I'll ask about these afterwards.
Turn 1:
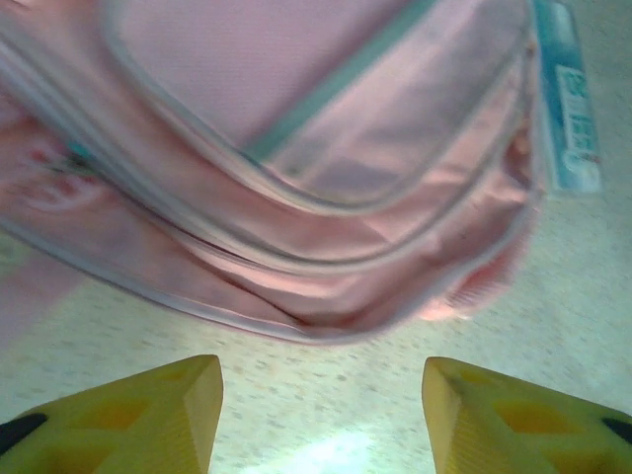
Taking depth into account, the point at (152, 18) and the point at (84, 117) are 5cm apart.
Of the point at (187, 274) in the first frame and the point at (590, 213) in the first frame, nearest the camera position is the point at (187, 274) in the first frame.
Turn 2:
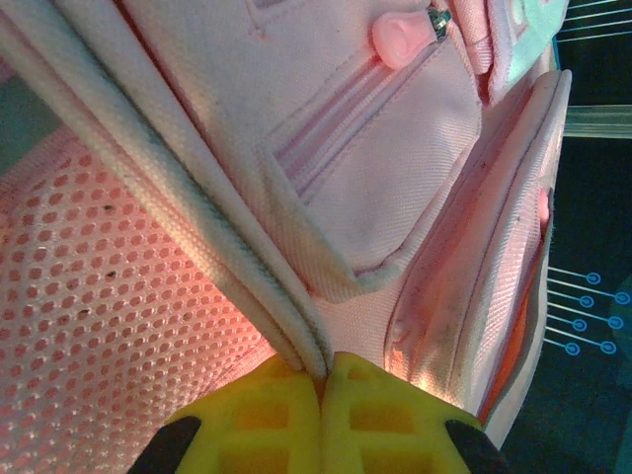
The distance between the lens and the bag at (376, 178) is 10cm.
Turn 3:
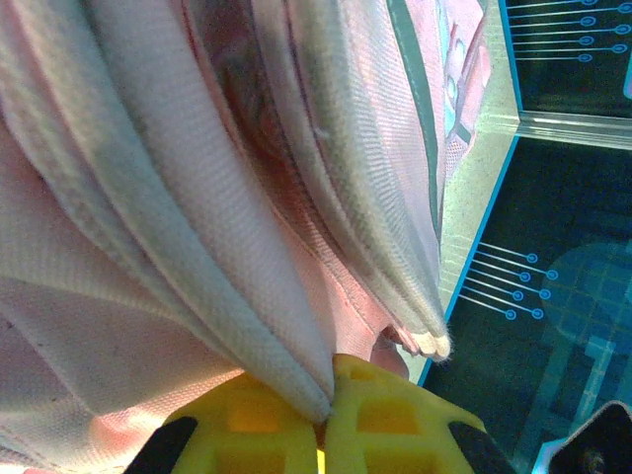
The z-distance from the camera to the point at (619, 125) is 67cm.
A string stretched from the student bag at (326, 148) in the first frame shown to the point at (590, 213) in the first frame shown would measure 36cm.
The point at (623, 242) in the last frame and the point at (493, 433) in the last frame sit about 39cm from each other.
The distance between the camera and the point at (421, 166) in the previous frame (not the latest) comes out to 12cm.
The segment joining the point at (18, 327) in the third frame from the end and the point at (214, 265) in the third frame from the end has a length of 10cm.
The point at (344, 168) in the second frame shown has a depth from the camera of 10cm.
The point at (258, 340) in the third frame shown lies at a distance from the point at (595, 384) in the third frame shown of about 74cm.
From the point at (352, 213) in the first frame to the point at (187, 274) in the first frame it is 8cm.
